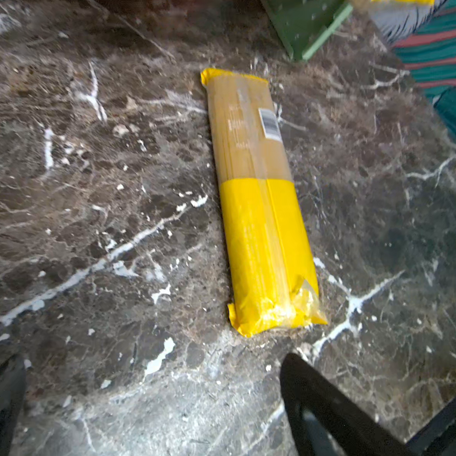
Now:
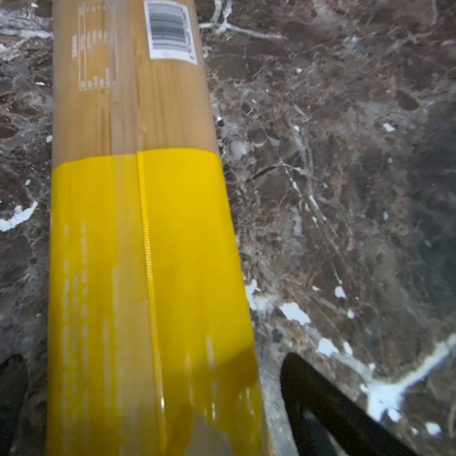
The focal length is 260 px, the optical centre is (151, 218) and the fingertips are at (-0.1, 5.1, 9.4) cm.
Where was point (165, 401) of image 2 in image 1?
[289, 273]
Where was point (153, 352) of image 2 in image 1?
[283, 256]
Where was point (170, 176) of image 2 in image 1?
[280, 191]
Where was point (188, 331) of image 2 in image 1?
[294, 251]
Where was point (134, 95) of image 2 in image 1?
[260, 153]
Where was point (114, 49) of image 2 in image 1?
[248, 130]
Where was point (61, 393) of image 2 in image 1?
[250, 268]
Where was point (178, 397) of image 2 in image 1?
[295, 272]
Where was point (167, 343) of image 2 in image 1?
[287, 254]
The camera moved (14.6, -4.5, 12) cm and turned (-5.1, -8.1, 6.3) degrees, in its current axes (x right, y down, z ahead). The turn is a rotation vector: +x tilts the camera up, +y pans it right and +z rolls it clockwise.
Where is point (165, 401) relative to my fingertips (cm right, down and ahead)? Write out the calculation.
Same point in image 1: (289, 273)
Lens distortion: small
With the camera's turn undone = (289, 273) rotated by (5.1, 8.1, -6.3) degrees = (343, 234)
Disparity in x = 343 − 165 = 178 px
Pixels from centre = 343 − 151 = 192 px
Depth = (focal length × move right − pixels from centre × move ahead) ÷ disparity = (260 × 14.6 − 192 × 12) ÷ 178 = (3796 − 2304) ÷ 178 = 1492 ÷ 178 = 8.4 cm
Right of the camera ≈ 0.4 cm
Down from the camera ≈ 5.6 cm
Offset = (right, down, depth) − fingertips = (0.4, 5.6, 8.4) − (-0.1, 5.1, 9.4) = (0.5, 0.5, -1.0) cm
Would closing now pinch that exact spot? yes
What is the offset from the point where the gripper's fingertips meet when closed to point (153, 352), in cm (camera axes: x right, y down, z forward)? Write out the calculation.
Same point in image 1: (283, 256)
Lens distortion: small
With the camera's turn undone = (283, 256) rotated by (5.1, 8.1, -6.3) degrees = (334, 217)
Disparity in x = 334 − 153 = 181 px
Pixels from centre = 334 − 151 = 183 px
Depth = (focal length × move right − pixels from centre × move ahead) ÷ disparity = (260 × 14.6 − 183 × 12) ÷ 181 = (3796 − 2196) ÷ 181 = 1600 ÷ 181 = 8.8 cm
Right of the camera ≈ 0.1 cm
Down from the camera ≈ 4.2 cm
Offset = (right, down, depth) − fingertips = (0.1, 4.2, 8.8) − (-0.1, 5.1, 9.4) = (0.2, -0.9, -0.6) cm
Would closing now pinch that exact spot? maybe
